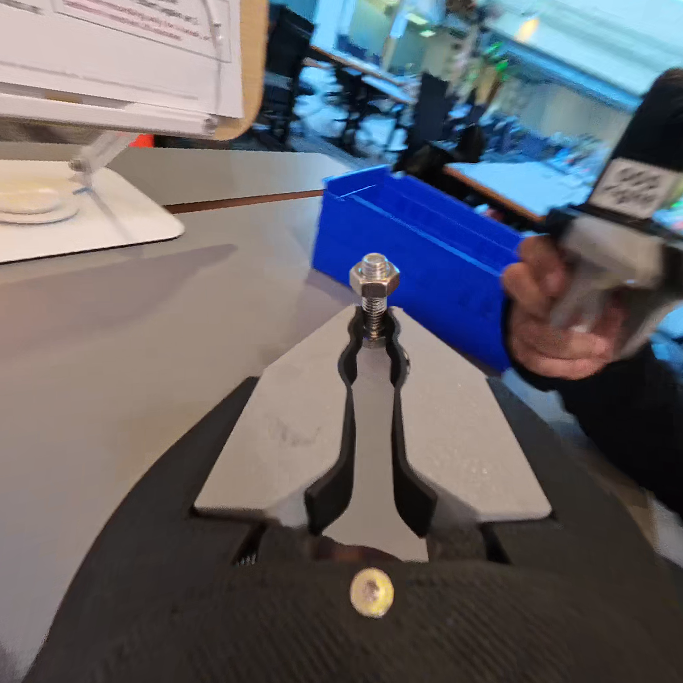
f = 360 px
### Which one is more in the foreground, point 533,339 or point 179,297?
point 533,339

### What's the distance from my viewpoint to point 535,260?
about 21.5 cm

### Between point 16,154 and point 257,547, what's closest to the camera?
point 257,547

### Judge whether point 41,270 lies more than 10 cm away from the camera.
yes

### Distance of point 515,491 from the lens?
about 6.4 cm

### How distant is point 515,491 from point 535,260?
about 19.3 cm

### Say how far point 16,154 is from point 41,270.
about 21.8 cm

